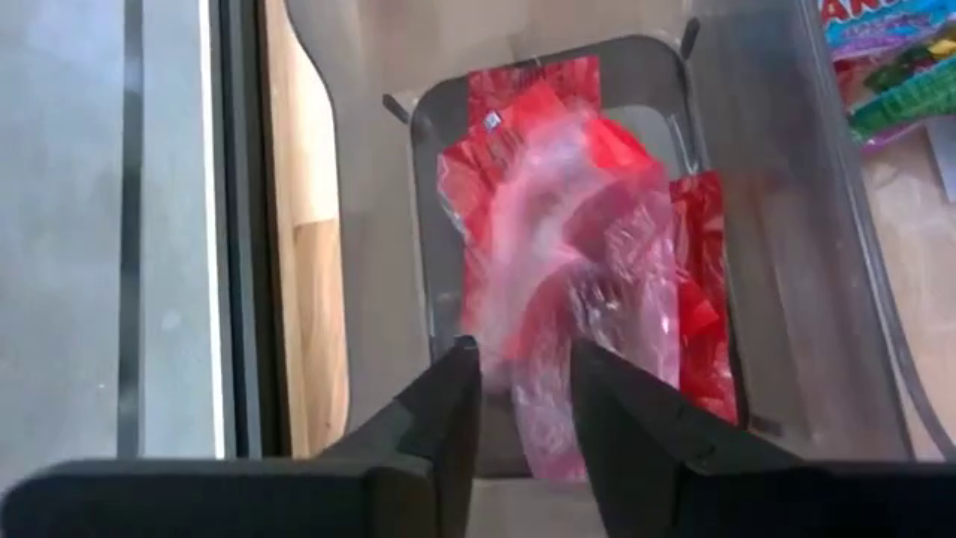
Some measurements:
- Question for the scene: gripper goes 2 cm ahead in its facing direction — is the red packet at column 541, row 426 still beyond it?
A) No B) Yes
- B
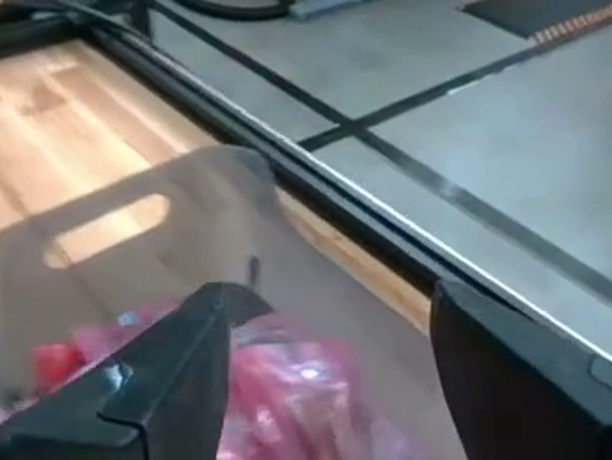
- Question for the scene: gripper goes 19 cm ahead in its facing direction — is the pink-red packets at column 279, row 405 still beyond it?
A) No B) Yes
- A
